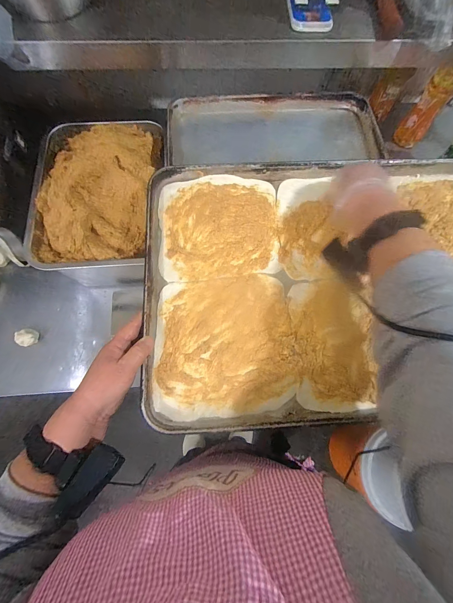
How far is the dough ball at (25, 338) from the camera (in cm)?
57.2
